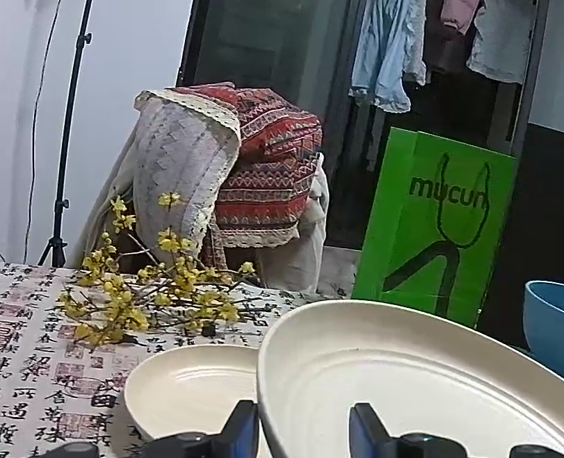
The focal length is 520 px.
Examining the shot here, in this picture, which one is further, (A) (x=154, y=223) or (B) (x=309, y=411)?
(A) (x=154, y=223)

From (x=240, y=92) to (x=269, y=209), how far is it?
0.315 meters

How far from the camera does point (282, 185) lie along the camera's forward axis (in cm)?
122.7

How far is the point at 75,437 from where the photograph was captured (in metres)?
0.353

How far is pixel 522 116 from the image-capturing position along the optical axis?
237.4 cm

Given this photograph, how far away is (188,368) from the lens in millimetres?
468

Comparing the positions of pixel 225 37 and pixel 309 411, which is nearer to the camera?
pixel 309 411

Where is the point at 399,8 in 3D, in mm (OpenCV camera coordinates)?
(625, -1227, 2638)

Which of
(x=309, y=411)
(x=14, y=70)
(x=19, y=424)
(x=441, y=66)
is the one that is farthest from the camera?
(x=441, y=66)

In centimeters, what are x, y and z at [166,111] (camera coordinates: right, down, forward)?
(-27.6, -28.5, 120.9)

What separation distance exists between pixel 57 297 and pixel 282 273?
0.802 metres

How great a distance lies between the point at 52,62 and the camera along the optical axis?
1.672m

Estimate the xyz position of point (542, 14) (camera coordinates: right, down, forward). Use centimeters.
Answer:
(131.7, -115.0, 228.9)

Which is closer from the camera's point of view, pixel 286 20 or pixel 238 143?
pixel 238 143

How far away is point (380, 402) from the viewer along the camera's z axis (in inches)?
7.89

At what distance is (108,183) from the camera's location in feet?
4.318

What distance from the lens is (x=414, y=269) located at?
2.319ft

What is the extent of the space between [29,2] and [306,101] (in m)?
1.208

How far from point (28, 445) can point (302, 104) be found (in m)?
2.009

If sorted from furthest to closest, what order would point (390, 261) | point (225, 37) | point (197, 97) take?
point (225, 37) → point (197, 97) → point (390, 261)

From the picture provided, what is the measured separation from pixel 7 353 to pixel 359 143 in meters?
2.719

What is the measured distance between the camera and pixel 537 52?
2328 mm

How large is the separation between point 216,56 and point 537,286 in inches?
71.78
